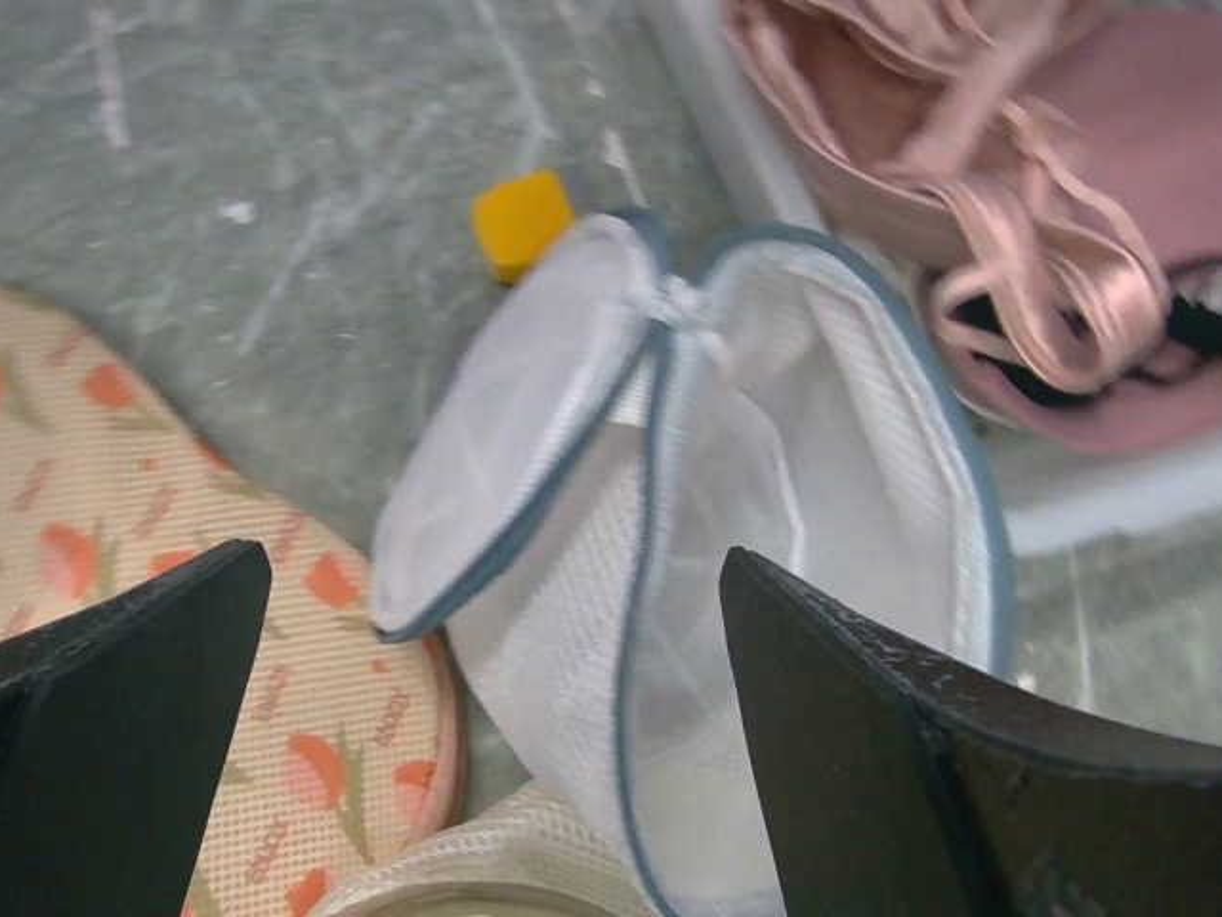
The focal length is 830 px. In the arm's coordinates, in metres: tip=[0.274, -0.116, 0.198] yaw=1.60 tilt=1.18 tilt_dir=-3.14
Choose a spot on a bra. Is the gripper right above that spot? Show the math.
Bra: at (1209, 134)
Where the gripper would land: (483, 622)
Offset right in the image ≈ 0.268 m
Offset up in the image ≈ 0.183 m
Image right, in the arm's axes = (cos(yaw), sin(yaw)) = (cos(1.60), sin(1.60)) = (-0.029, 1.000)
Image up, in the arm's axes = (-sin(yaw), cos(yaw)) = (-1.000, -0.029)
Move = offset right · image right + offset up · image up = 0.268 · (-0.029, 1.000) + 0.183 · (-1.000, -0.029) = (-0.191, 0.263) m
Goal = tip + move = (0.274, -0.116) + (-0.191, 0.263) = (0.083, 0.147) m
Distance to move = √((-0.191)² + 0.263²) = 0.325 m
Lined up (within 0.02 m)? 0.325 ≥ 0.02, so no
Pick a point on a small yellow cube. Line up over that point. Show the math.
Small yellow cube: at (522, 220)
Where the gripper would land: (483, 622)
Offset right in the image ≈ 0.013 m
Offset up in the image ≈ 0.178 m
Image right, in the arm's axes = (cos(yaw), sin(yaw)) = (cos(1.60), sin(1.60)) = (-0.029, 1.000)
Image up, in the arm's axes = (-sin(yaw), cos(yaw)) = (-1.000, -0.029)
Move = offset right · image right + offset up · image up = 0.013 · (-0.029, 1.000) + 0.178 · (-1.000, -0.029) = (-0.178, 0.008) m
Goal = tip + move = (0.274, -0.116) + (-0.178, 0.008) = (0.096, -0.108) m
Distance to move = √((-0.178)² + 0.008²) = 0.178 m
Lined up already (within 0.02 m)? 0.178 ≥ 0.02, so no
